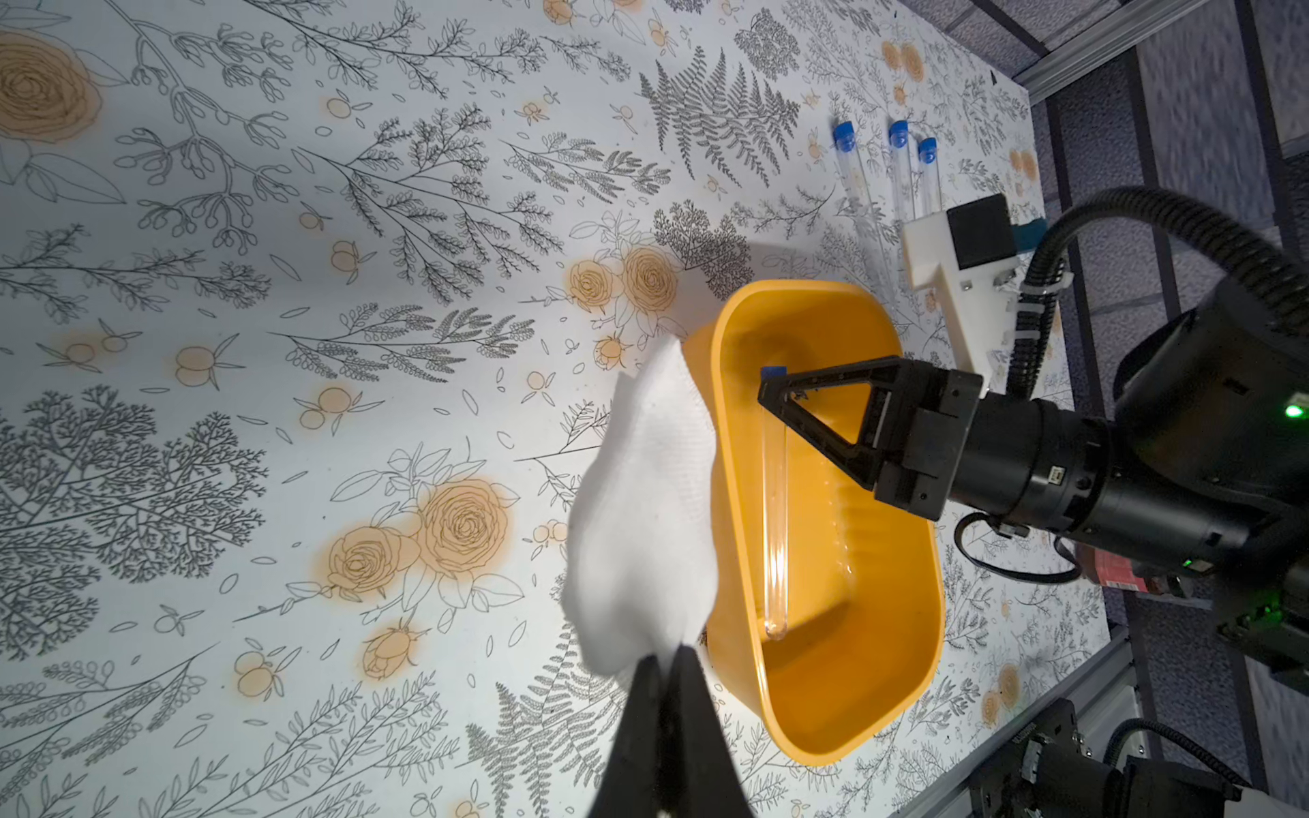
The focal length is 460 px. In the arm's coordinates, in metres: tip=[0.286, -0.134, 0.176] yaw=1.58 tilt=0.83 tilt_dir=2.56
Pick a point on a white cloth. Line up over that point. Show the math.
White cloth: at (643, 566)
Spot straight below the gripper: (495, 569)
Gap right in the image ~ -0.006 m (as if seen from straight overhead; perspective puts the point's pixel right of the landing spot)
Gap up in the image ~ 0.019 m
Image right, in the arm's axes = (cos(yaw), sin(yaw)) = (cos(1.58), sin(1.58)) = (-0.009, 1.000)
Image up, in the arm's axes = (-sin(yaw), cos(yaw)) = (-1.000, -0.009)
Move = gap right * image right + gap up * image up = -0.006 * (-0.009, 1.000) + 0.019 * (-1.000, -0.009) = (-0.019, -0.006) m
Target = tip + move = (0.286, -0.134) + (-0.019, -0.006) = (0.267, -0.140) m
Distance to move = sqrt((-0.019)**2 + (-0.006)**2) = 0.01992 m
Lined up before the move (within 0.02 m)? 0.01992 < 0.02, so yes
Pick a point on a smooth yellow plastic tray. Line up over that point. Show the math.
Smooth yellow plastic tray: at (829, 683)
Spot straight below the gripper: (495, 569)
Gap right in the image ~ 0.204 m
Gap up in the image ~ -0.076 m
Image right, in the arm's axes = (cos(yaw), sin(yaw)) = (cos(1.58), sin(1.58)) = (-0.009, 1.000)
Image up, in the arm's axes = (-sin(yaw), cos(yaw)) = (-1.000, -0.009)
Move = gap right * image right + gap up * image up = 0.204 * (-0.009, 1.000) + (-0.076) * (-1.000, -0.009) = (0.074, 0.205) m
Target = tip + move = (0.286, -0.134) + (0.074, 0.205) = (0.360, 0.071) m
Distance to move = sqrt(0.074**2 + 0.205**2) = 0.218 m
Lined up before the move (within 0.02 m)? 0.218 >= 0.02, so no
